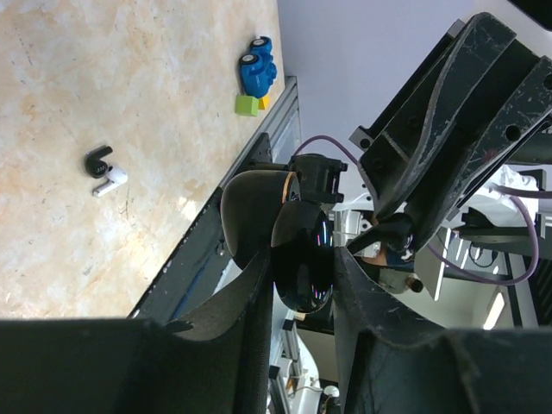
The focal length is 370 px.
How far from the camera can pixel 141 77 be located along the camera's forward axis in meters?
0.347

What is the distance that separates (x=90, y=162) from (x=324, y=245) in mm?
235

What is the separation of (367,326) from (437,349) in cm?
3.5

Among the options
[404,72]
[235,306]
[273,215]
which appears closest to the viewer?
[235,306]

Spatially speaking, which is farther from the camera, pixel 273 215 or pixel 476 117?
pixel 476 117

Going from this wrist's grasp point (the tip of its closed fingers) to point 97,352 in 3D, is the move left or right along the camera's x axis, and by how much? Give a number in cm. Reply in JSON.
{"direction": "left", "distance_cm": 2.7}

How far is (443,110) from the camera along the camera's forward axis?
167 millimetres

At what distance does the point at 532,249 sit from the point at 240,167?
0.433m

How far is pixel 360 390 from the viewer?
2.91 inches

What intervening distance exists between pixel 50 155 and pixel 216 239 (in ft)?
0.909

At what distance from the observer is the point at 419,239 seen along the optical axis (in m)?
0.148

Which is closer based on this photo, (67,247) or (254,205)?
(254,205)

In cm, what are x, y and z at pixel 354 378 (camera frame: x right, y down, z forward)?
(1.7, 3.8, 8.1)

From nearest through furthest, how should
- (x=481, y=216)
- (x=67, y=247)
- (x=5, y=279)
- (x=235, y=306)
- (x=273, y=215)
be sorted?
(x=235, y=306) → (x=273, y=215) → (x=5, y=279) → (x=67, y=247) → (x=481, y=216)

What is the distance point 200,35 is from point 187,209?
7.90 inches

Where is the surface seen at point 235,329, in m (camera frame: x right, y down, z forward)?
(-0.008, 0.024, 0.073)

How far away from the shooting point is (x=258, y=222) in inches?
5.61

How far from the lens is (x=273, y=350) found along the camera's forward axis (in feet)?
2.839

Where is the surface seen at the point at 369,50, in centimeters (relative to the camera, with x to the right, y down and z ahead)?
(18.2, -30.4, 71.0)

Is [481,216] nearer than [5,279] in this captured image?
No

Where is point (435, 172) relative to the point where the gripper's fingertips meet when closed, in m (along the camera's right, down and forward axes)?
(0.062, -0.035, 0.019)

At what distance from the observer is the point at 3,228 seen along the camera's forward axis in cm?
24.5

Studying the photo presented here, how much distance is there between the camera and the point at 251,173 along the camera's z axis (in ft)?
0.492

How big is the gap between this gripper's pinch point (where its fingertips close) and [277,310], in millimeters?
733

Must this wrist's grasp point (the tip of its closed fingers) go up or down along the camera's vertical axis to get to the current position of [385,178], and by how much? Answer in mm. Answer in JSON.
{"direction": "up", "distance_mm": 34}

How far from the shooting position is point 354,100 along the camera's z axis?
791mm

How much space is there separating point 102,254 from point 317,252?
0.259 metres
